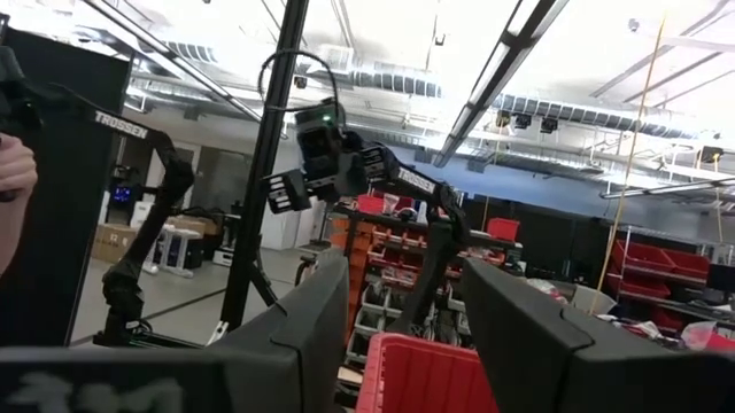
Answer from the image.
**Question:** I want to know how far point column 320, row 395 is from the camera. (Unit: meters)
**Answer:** 0.072

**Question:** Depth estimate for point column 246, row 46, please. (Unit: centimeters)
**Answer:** 379.7

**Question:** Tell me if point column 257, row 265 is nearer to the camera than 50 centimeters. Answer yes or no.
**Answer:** No.

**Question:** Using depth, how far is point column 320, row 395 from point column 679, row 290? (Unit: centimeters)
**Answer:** 486.0

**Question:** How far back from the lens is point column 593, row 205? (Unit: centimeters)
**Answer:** 468.1

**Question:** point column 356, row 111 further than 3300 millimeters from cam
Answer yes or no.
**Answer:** Yes.

